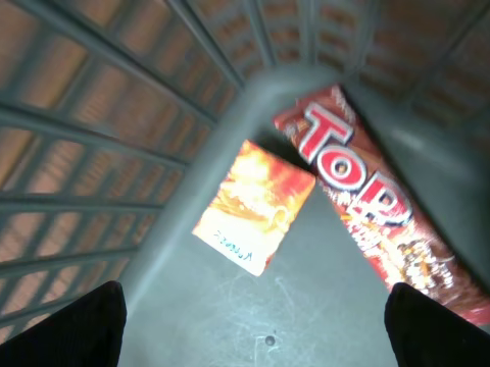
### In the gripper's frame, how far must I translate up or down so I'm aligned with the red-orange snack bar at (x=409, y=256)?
It's 0.058 meters down.

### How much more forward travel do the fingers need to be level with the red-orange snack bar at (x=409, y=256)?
Close to 0.093 meters.

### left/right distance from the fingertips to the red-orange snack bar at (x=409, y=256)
Approximately 0.098 meters to the right.

